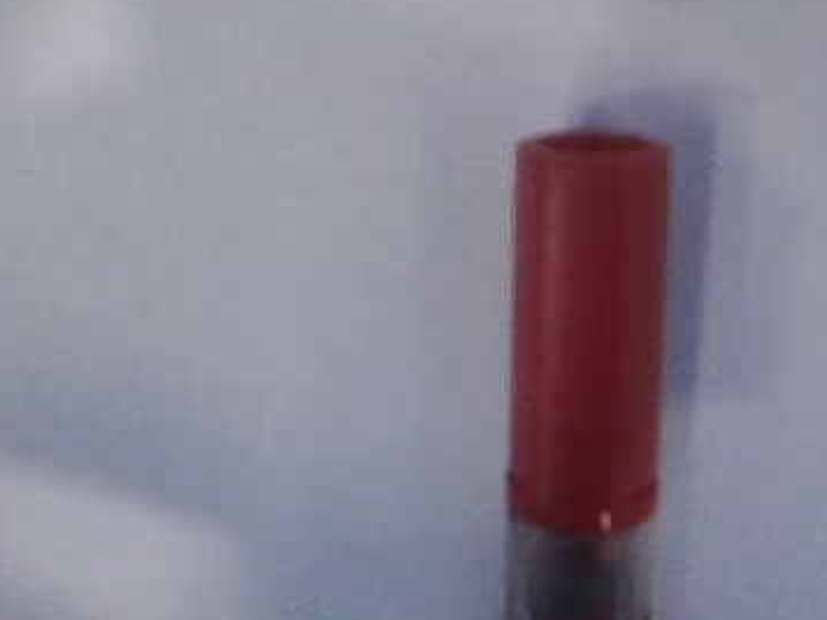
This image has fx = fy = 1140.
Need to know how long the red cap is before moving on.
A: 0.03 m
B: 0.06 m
A
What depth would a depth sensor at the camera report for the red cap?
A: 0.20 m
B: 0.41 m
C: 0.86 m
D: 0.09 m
D
